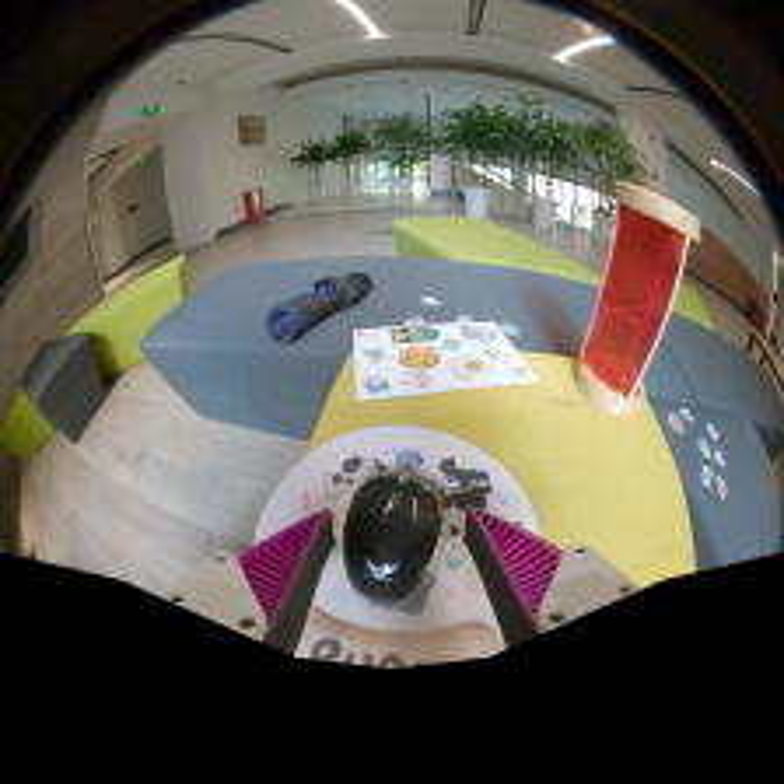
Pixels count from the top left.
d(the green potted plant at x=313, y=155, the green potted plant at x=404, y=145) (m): 1.873
